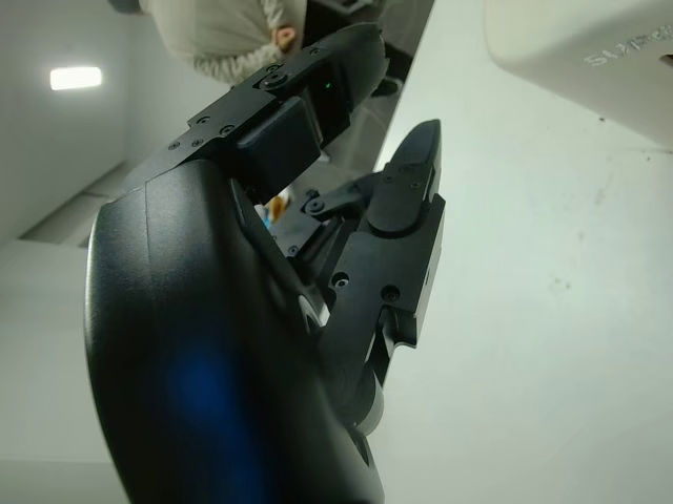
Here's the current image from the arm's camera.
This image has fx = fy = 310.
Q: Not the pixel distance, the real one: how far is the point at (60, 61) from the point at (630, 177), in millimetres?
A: 4109 mm
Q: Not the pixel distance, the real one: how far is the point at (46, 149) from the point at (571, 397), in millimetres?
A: 4198 mm
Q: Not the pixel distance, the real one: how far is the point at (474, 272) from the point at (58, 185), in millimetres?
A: 4314 mm
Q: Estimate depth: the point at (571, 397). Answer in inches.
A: 10.0 in
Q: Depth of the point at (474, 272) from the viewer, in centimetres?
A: 36.9 cm
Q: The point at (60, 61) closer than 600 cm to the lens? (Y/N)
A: Y
